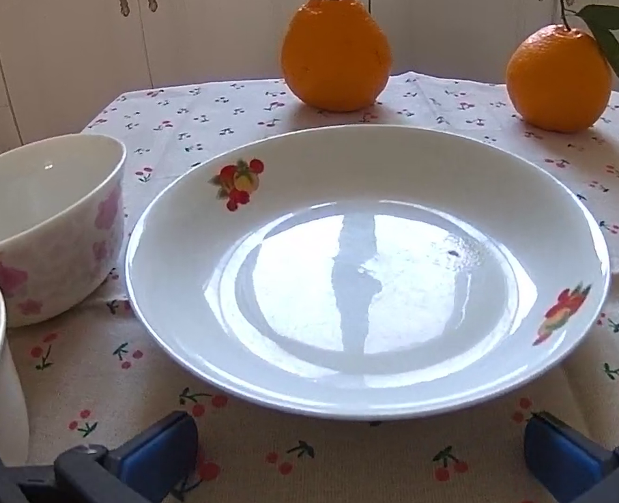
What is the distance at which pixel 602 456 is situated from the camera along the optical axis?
91mm

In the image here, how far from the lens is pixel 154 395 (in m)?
0.169

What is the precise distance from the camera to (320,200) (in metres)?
0.257

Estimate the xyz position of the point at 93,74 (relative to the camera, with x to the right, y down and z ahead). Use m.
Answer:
(-0.479, -0.395, 1.005)

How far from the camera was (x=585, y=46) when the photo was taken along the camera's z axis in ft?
0.974

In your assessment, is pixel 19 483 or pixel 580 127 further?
pixel 580 127

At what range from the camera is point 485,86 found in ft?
1.378

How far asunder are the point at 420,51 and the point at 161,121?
0.741m

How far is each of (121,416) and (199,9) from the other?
95.2cm

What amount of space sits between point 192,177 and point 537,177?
0.516 feet

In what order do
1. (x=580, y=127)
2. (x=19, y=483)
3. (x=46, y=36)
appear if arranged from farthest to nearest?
(x=46, y=36) → (x=580, y=127) → (x=19, y=483)

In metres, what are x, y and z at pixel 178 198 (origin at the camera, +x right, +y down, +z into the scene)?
(-0.058, -0.024, 0.219)

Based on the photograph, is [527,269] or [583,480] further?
[527,269]

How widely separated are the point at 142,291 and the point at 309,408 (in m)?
0.075

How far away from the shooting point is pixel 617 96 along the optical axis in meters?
0.420

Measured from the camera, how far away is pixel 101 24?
93.9cm

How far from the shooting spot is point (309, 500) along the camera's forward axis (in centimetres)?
13.4

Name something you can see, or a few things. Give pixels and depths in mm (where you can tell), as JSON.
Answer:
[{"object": "floral bowl", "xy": [26, 221]}, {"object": "cherry-print tablecloth", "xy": [367, 487], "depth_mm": 136}]
